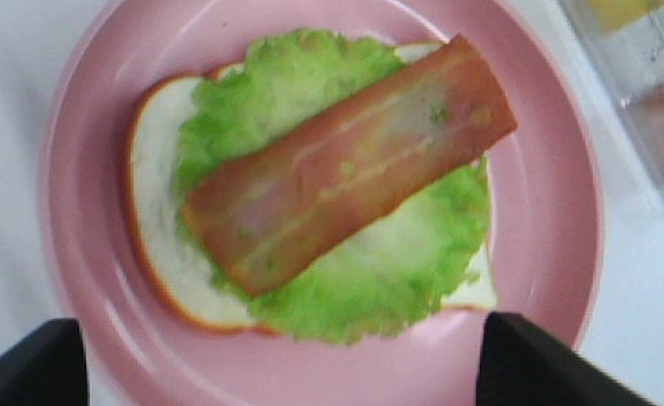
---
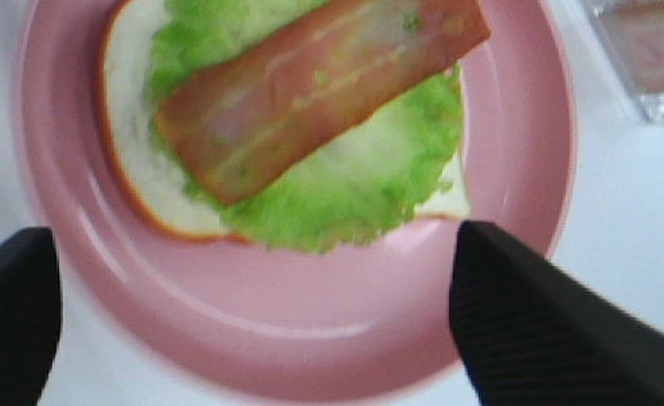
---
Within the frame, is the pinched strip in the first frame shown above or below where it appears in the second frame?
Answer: below
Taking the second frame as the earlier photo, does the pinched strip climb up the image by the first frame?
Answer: no
